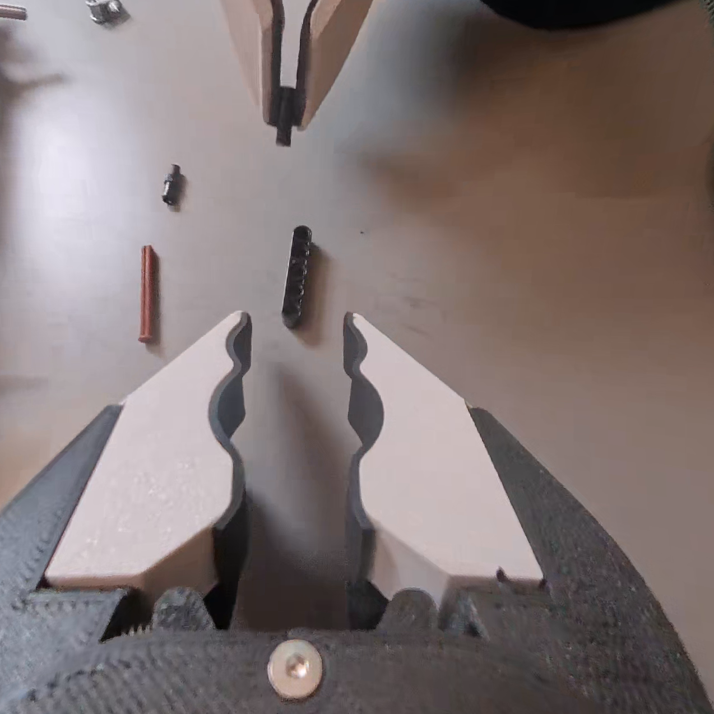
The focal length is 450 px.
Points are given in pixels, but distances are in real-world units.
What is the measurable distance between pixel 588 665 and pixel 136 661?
5.3 cm

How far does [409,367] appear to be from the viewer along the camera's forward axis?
0.110 m

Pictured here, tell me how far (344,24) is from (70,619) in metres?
0.146

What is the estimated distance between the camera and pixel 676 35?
232 mm

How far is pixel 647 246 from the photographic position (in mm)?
192

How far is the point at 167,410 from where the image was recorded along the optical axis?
0.290 feet

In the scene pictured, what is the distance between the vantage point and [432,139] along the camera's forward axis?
0.200 metres

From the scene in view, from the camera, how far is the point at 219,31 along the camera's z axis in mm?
210

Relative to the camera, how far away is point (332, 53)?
0.416 feet

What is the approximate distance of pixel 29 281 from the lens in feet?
0.524

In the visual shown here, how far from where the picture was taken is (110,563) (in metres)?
0.060

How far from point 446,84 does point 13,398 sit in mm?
221

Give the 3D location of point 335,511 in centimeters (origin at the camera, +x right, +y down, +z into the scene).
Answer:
(-0.9, 5.1, 14.7)

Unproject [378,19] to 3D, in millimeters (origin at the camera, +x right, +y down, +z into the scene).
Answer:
(7, -161, 221)

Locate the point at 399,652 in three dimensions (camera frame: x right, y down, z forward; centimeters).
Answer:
(0.4, 3.4, 5.2)
